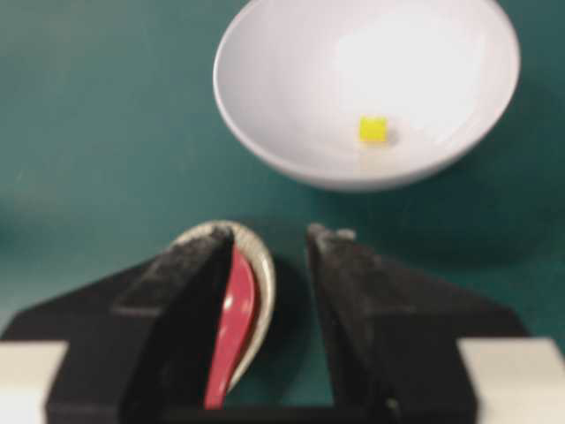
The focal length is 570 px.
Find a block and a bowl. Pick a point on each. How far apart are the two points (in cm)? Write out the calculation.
Block: at (372, 128), depth ≈ 32.8 cm
Bowl: at (266, 132), depth ≈ 32.4 cm
Gap across the image ≈ 6.1 cm
Depth gap = 32.8 − 32.4 = 0.4 cm
Total distance = √(gap across the image² + depth gap²) = √(6.1² + 0.4²) = 6.1 cm
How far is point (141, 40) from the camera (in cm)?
43.8
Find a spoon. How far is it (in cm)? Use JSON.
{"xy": [231, 328], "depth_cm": 28.2}
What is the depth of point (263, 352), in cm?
29.9
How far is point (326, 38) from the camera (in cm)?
36.9
